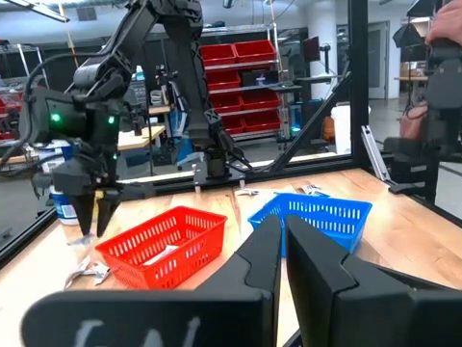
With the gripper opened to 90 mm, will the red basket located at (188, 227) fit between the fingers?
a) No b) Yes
a
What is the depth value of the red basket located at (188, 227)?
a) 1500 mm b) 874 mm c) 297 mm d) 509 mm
d
